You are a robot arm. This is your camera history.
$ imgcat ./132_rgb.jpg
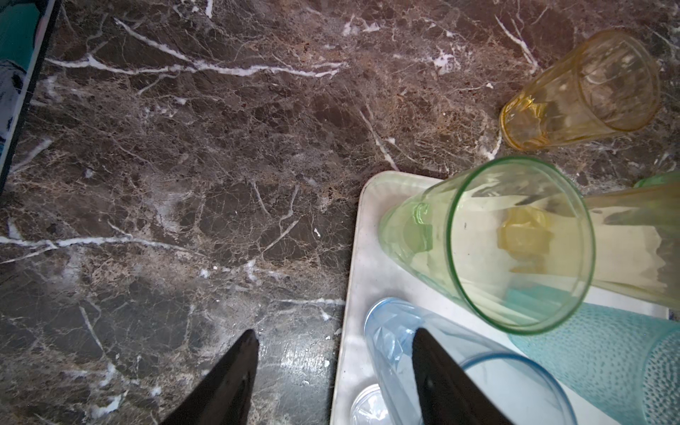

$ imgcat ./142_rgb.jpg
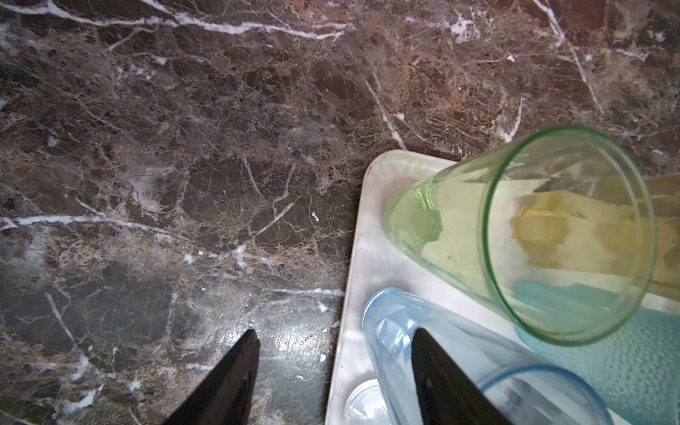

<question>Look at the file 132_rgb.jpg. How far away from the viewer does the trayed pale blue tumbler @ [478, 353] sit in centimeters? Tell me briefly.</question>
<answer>11.5 centimetres or so.</answer>
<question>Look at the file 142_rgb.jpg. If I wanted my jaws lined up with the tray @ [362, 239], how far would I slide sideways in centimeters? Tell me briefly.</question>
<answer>3.0 centimetres to the right or so.</answer>
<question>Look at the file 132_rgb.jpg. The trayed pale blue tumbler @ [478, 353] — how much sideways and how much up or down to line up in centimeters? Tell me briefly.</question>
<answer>That's 7.1 centimetres to the right and 2.4 centimetres down.</answer>
